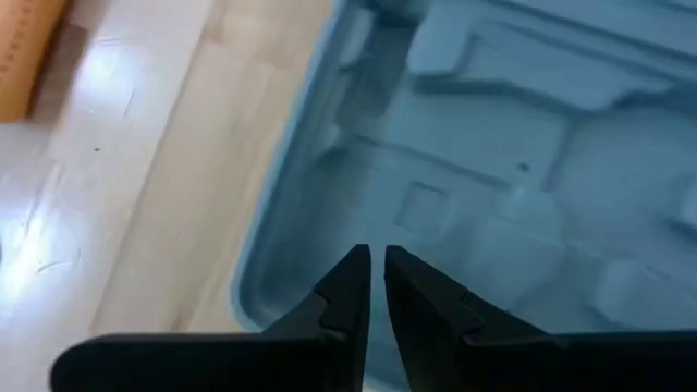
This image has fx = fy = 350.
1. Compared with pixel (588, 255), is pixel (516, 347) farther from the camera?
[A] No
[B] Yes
[A]
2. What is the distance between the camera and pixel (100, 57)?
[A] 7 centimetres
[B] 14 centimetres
[B]
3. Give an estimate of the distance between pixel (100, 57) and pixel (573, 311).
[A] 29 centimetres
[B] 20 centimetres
[B]
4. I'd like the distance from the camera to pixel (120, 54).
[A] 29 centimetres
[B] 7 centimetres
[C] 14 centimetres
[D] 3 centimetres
[C]
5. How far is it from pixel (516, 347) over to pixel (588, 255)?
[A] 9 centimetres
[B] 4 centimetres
[A]
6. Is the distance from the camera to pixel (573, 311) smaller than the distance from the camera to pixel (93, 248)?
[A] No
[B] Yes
[B]
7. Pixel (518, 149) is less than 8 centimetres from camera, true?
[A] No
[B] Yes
[A]
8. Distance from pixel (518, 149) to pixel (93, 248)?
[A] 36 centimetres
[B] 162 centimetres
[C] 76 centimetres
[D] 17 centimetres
[D]
